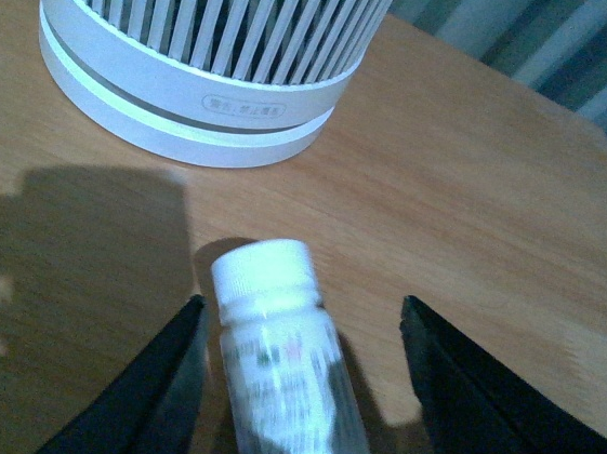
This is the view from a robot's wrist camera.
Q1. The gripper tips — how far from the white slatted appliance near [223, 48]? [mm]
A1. 100

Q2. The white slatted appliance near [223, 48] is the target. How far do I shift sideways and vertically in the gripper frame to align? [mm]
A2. left: 23, then up: 45

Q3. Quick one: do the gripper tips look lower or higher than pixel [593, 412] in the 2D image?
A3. higher

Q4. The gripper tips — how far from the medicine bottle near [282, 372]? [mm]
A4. 20

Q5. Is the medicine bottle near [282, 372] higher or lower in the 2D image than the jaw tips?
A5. lower

